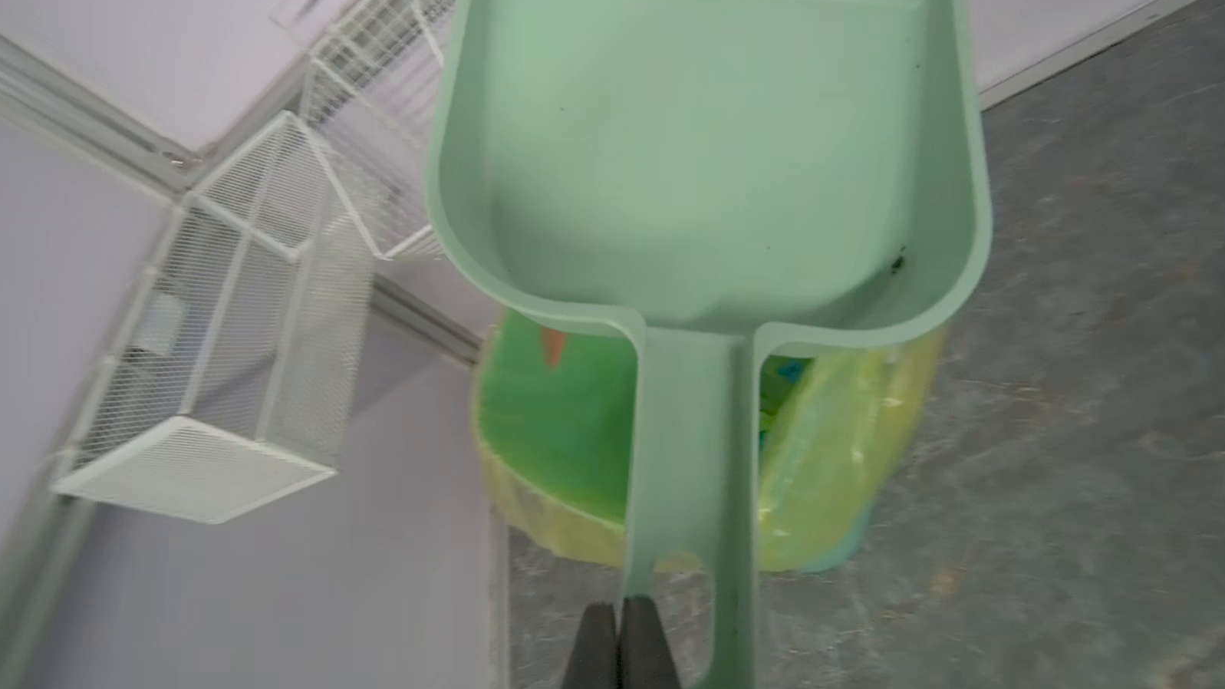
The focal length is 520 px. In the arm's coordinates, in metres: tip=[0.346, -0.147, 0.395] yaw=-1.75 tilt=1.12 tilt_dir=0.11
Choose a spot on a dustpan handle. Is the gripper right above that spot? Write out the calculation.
Dustpan handle: pixel (693, 459)
Going straight down, the gripper lands at: (876, 679)
Offset right in the image ~ 0.020 m, ignoring height (the point only appears left of the landing spot because of the viewpoint)
Offset up in the image ~ 0.028 m
Image right, in the arm's axes = (cos(yaw), sin(yaw)) = (cos(-1.75), sin(-1.75)) = (-0.178, -0.984)
Image up, in the arm's axes = (-sin(yaw), cos(yaw)) = (0.984, -0.178)
Move = offset right * image right + offset up * image up = 0.020 * (-0.178, -0.984) + 0.028 * (0.984, -0.178) = (0.024, -0.025) m
New position = tip + move = (0.346, -0.147) + (0.024, -0.025) = (0.370, -0.172) m
Length of the move = sqrt(0.024**2 + (-0.025)**2) = 0.035 m
Lined up (within 0.02 m)? 0.035 >= 0.02, so no
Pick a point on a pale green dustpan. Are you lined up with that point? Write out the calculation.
Pale green dustpan: pixel (708, 176)
Going straight down, the gripper lands at: (876, 679)
Offset right in the image ~ 0.027 m, ignoring height (the point only appears left of the landing spot because of the viewpoint)
Offset up in the image ~ 0.118 m
Image right, in the arm's axes = (cos(yaw), sin(yaw)) = (cos(-1.75), sin(-1.75)) = (-0.178, -0.984)
Image up, in the arm's axes = (-sin(yaw), cos(yaw)) = (0.984, -0.178)
Move = offset right * image right + offset up * image up = 0.027 * (-0.178, -0.984) + 0.118 * (0.984, -0.178) = (0.111, -0.048) m
New position = tip + move = (0.346, -0.147) + (0.111, -0.048) = (0.457, -0.195) m
Length of the move = sqrt(0.111**2 + (-0.048)**2) = 0.121 m
Lined up (within 0.02 m)? 0.121 >= 0.02, so no
